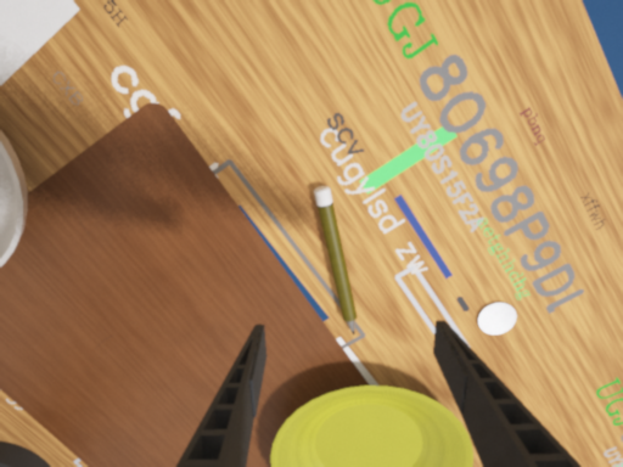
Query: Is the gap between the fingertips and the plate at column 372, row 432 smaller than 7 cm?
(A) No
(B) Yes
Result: A
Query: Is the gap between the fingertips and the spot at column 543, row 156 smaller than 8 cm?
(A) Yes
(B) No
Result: B
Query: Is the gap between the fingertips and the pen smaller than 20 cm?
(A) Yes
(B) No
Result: A
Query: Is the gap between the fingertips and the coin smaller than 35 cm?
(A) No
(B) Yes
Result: B
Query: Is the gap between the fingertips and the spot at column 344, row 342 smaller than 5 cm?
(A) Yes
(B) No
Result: B
